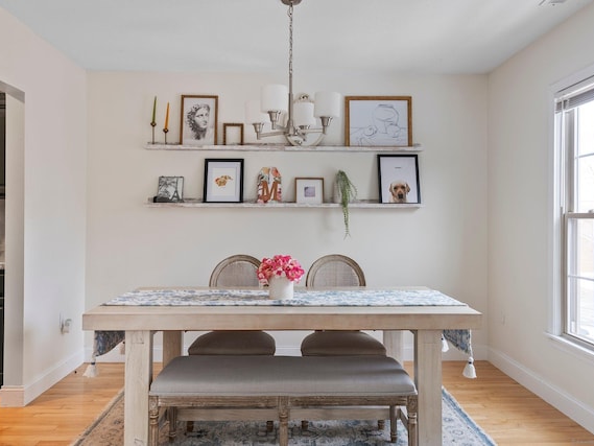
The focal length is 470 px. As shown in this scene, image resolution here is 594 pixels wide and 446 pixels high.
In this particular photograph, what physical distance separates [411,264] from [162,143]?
8.18 ft

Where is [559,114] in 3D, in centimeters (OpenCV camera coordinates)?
(177, -73, 320)

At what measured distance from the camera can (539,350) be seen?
343 centimetres

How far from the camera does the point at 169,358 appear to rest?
9.57 feet

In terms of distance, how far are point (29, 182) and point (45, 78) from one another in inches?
32.4

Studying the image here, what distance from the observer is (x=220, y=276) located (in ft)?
11.0

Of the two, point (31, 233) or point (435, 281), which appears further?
point (435, 281)

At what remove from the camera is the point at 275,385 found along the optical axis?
89.3 inches

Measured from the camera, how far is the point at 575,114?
10.2ft

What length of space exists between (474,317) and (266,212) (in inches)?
89.5

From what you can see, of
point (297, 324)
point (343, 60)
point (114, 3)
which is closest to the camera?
point (297, 324)

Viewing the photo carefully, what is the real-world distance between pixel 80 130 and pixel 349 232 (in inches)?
99.4

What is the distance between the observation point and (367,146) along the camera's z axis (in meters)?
4.20

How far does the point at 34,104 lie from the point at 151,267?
1.63m

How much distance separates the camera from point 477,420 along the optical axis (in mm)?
2980

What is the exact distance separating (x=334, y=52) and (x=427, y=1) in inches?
39.7

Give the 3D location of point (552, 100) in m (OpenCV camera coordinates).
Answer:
(1.76, -0.84, 3.26)

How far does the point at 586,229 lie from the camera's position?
119 inches

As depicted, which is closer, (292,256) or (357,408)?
(357,408)

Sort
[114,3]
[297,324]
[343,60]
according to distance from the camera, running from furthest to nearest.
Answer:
[343,60], [114,3], [297,324]

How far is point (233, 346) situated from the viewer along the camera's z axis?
2.87 meters

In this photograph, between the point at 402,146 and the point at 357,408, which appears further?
the point at 402,146

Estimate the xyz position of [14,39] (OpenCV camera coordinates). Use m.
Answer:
(-1.87, -1.22, 3.10)
